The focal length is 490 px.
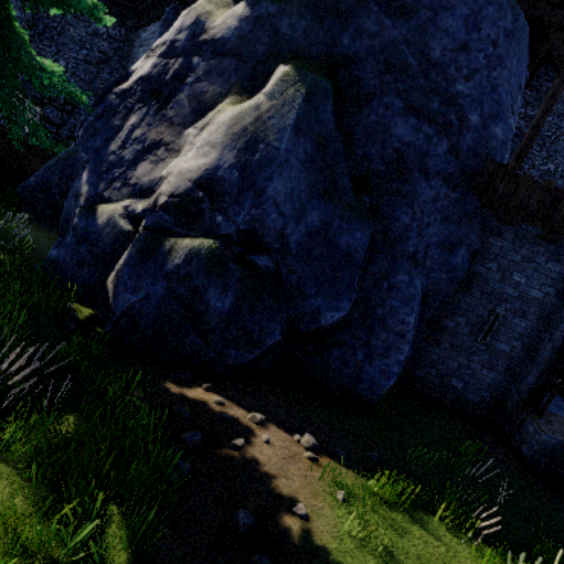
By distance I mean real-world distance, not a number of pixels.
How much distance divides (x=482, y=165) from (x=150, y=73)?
8.09 meters

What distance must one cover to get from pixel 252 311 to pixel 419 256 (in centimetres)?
433

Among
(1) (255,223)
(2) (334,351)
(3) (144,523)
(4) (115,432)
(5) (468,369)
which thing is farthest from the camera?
(5) (468,369)

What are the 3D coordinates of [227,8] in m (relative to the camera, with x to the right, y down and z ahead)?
(-1.37, -6.65, 12.34)

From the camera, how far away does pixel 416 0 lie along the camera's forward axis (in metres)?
12.2

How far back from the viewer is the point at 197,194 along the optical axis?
30.9ft

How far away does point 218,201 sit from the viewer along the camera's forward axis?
9.26 meters

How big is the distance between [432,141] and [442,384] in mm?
6043

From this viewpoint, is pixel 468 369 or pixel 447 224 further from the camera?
pixel 468 369

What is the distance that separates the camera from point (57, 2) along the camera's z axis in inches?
439

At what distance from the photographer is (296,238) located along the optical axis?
9448 millimetres

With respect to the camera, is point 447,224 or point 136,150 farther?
point 447,224

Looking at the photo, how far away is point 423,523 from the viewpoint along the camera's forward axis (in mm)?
6929

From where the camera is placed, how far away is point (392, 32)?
464 inches

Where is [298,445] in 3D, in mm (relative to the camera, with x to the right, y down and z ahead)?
(236, 2573, 7507)

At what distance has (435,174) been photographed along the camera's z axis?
37.4 ft

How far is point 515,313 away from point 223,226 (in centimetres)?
782

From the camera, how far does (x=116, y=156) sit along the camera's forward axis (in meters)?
10.9

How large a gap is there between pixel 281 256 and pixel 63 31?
22089 mm

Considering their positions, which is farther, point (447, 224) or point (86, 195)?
point (447, 224)

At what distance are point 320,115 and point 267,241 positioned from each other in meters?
2.94

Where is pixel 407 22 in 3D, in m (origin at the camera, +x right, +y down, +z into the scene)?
(2.86, -5.98, 12.01)

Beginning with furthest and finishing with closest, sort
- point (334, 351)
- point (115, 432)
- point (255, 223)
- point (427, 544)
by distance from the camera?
point (334, 351) > point (255, 223) > point (427, 544) > point (115, 432)
